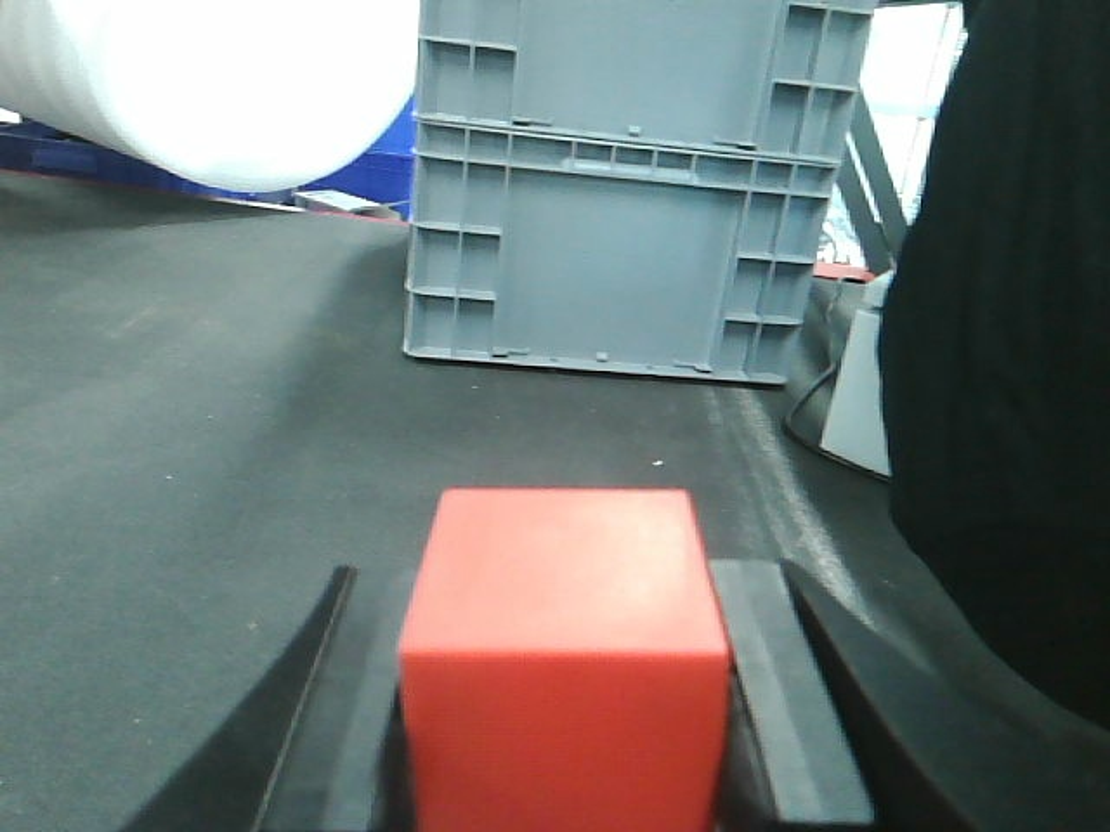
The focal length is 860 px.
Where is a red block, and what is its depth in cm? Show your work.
Position in the image: (564, 643)
Edge pixels: (399, 660), (731, 660)
Size in pixels = 731 - 399 = 332 px
True size ≈ 3.3 cm
Distance = focal length × true size / size in pixels = 860 × 3.3 / 332 = 8.5 cm
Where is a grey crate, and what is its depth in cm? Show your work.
Position in the image: (599, 227)
Edge pixels: (414, 238), (810, 279)
Size in pixels = √((810 - 414)² + (279 - 238)²) = 398 px
True size ≈ 38.2 cm
Distance = focal length × true size / size in pixels = 860 × 38.2 / 398 = 82.5 cm
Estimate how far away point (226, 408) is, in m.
0.703
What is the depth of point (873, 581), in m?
0.564
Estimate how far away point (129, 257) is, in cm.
104.5
